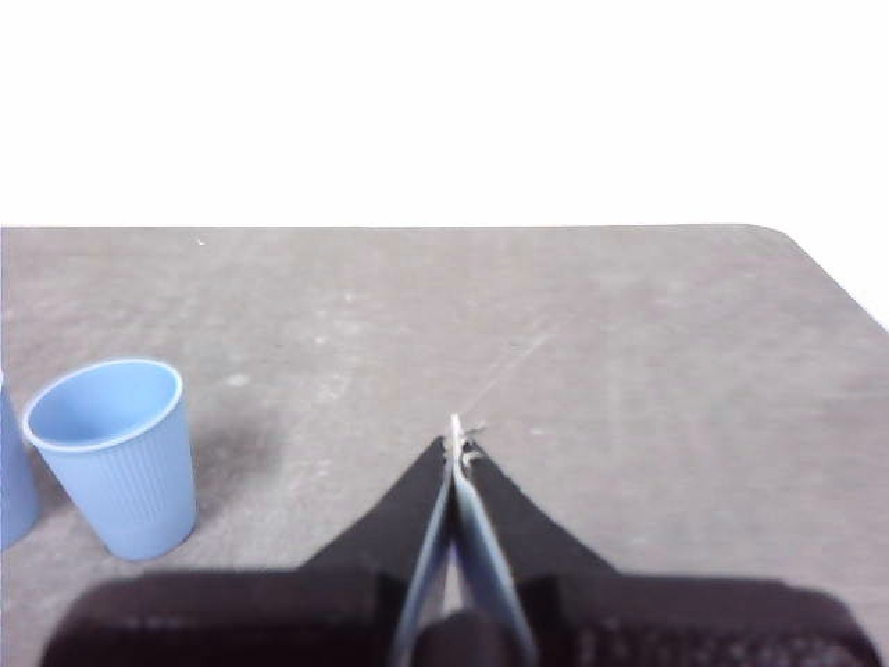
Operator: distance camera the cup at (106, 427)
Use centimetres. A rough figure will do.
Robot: 37cm
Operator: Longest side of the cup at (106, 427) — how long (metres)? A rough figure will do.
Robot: 0.12m
